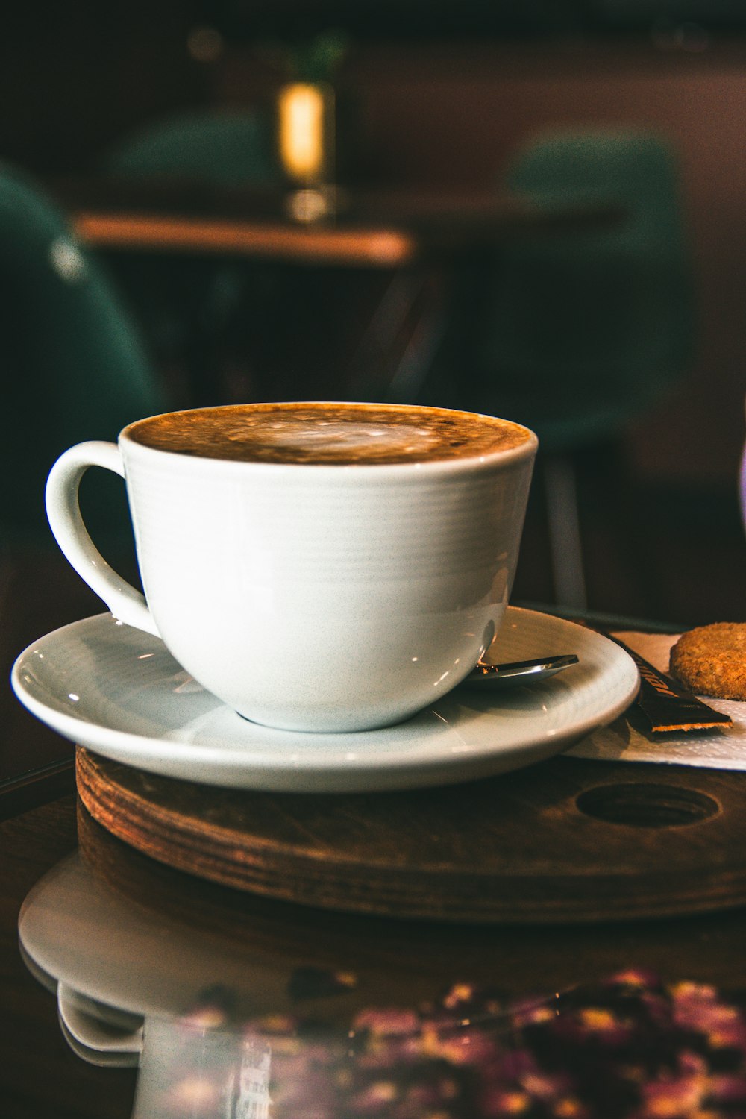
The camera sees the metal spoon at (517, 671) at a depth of 51 centimetres.
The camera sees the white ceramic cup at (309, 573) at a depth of 47 centimetres.
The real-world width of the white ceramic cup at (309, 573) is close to 11 centimetres.
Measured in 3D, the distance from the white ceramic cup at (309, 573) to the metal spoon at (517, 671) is 7 centimetres.
